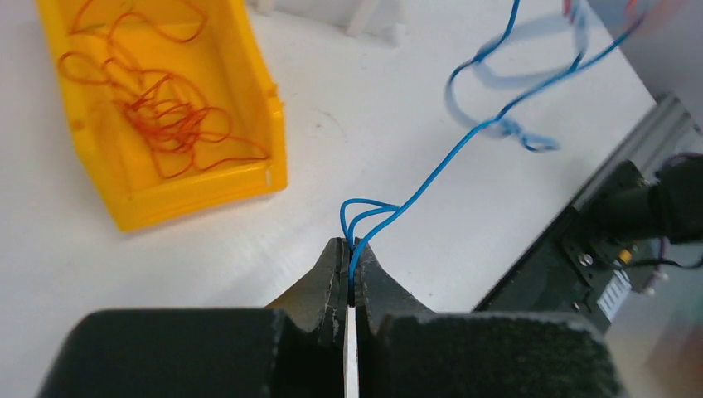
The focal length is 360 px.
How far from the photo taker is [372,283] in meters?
0.09

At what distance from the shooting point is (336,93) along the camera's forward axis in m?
0.35

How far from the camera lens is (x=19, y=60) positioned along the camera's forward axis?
0.865ft

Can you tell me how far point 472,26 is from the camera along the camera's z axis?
441 millimetres

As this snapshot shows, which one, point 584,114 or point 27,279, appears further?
point 584,114

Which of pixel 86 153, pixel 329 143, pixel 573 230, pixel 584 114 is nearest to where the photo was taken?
pixel 86 153

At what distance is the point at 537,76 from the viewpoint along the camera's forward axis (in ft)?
1.52

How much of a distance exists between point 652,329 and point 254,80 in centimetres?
53.3

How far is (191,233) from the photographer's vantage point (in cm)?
27.8

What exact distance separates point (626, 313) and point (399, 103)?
371 millimetres

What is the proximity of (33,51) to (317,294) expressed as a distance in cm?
32.6

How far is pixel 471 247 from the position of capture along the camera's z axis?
1.208 ft

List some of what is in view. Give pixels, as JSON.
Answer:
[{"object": "thin blue wire", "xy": [452, 152]}]

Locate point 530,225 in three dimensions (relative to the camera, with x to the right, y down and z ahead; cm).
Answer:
(20.2, 2.8, 40.4)

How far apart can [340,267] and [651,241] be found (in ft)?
1.77

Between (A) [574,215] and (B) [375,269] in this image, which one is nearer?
(B) [375,269]

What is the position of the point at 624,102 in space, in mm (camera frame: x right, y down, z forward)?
(404, -148, 522)

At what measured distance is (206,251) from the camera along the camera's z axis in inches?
10.96
